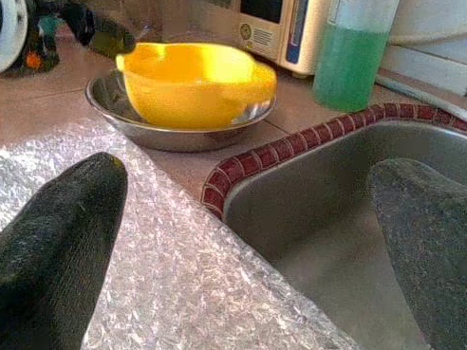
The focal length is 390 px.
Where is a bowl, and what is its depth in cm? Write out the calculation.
Position in the image: (198, 86)
Opposite edges: (125, 85), (274, 87)
Size in the image = sqrt((274 - 125)^2 + (87 - 85)^2) = 149 px
True size: about 11.2 cm
Depth = focal length * true size / size in the image = 390 * 11.2 / 149 = 29.3 cm
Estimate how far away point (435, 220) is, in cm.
7.3
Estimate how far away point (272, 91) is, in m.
0.29
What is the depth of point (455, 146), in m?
0.40
